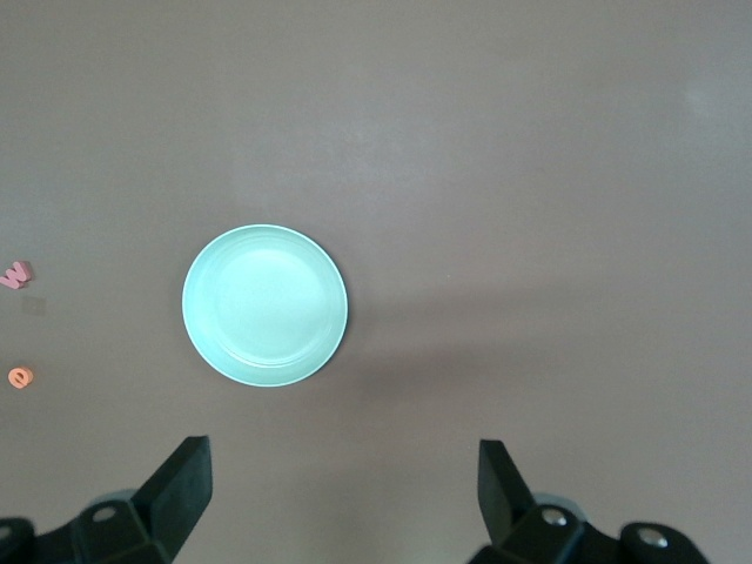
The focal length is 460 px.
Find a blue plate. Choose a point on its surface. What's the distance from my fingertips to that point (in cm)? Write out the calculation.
Where the fingertips would meet: pixel (349, 449), depth ≈ 16.4 cm
Blue plate: pixel (264, 296), depth ≈ 56.3 cm
Ahead = object depth - fingertip depth = 56.3 - 16.4 = 39.9 cm
Right of the fingertips ≈ -13.0 cm
Down from the fingertips ≈ -4.4 cm
Straight-line distance = √(ahead² + right² + down²) = √(39.9² + (-13.0)² + (-4.4)²) = 42.2 cm
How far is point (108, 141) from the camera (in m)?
0.543
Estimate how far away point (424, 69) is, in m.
0.525
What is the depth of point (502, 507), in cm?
11.9
